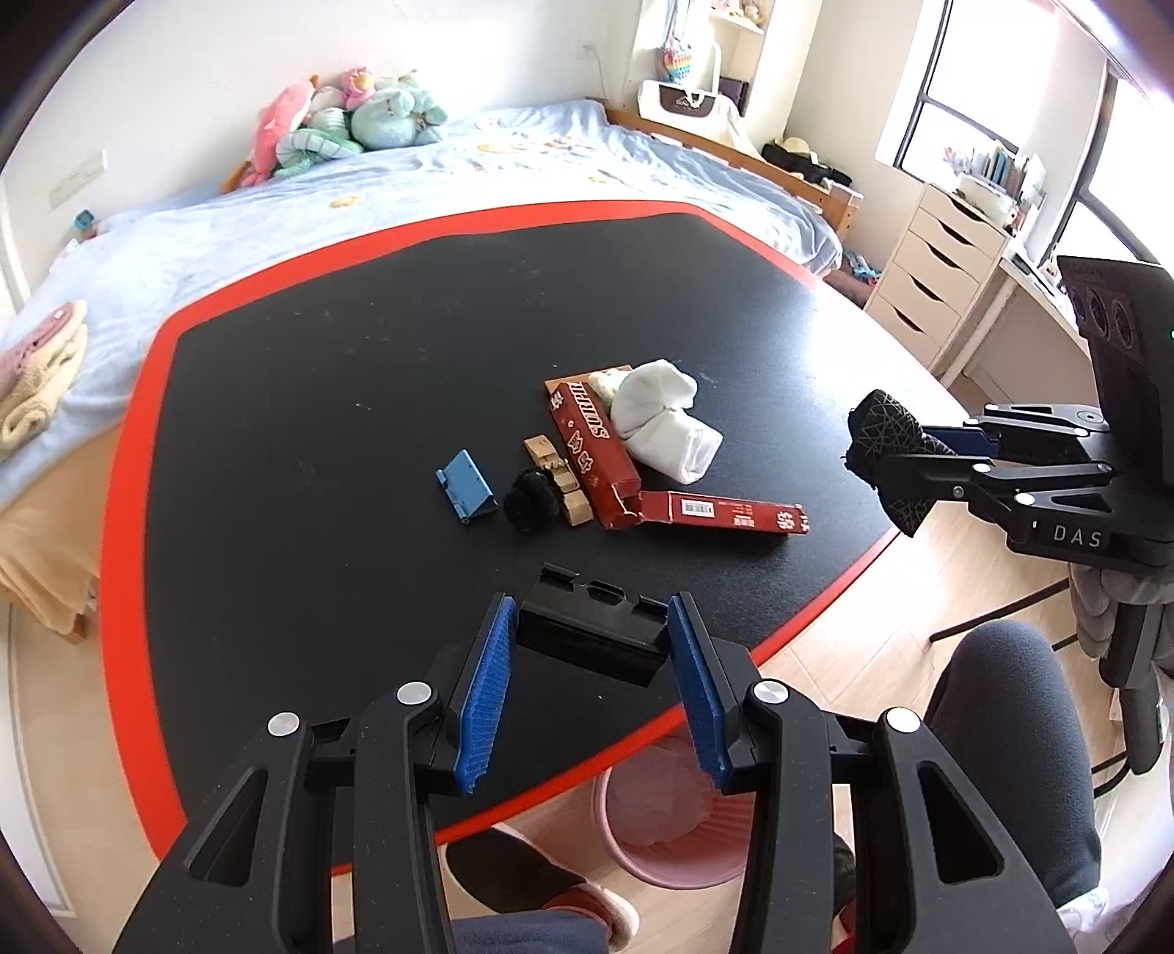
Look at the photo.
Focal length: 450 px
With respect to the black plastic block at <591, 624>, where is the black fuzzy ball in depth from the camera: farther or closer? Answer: Farther.
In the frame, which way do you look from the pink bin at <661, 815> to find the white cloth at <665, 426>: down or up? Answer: Up.
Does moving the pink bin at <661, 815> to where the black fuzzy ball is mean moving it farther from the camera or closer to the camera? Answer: Closer.
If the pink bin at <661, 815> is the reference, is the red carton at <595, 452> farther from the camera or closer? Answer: Closer.
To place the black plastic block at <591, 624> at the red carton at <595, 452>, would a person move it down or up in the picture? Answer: Up.
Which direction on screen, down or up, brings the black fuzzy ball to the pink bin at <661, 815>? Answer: Down.
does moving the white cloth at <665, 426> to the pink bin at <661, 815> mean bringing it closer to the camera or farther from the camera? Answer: Farther.
